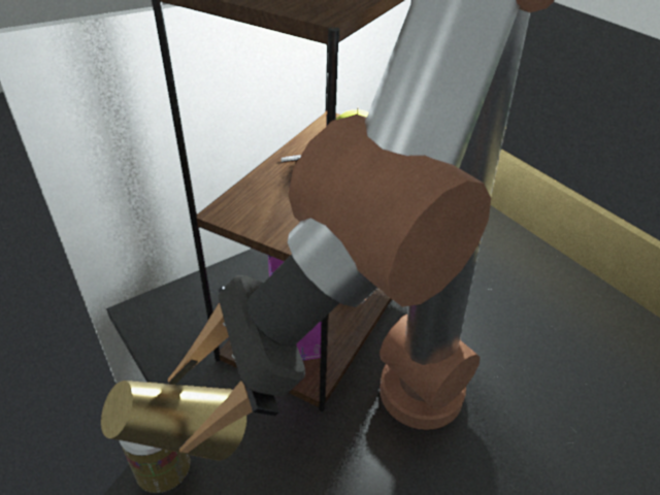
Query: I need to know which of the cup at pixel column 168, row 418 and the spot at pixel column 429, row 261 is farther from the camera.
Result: cup at pixel column 168, row 418
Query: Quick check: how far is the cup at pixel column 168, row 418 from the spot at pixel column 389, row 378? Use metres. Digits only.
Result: 0.466
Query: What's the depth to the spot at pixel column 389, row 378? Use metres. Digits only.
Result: 0.868
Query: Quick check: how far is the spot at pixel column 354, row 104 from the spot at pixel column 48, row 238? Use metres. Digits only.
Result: 1.461
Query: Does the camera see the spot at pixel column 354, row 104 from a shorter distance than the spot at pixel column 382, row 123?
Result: no
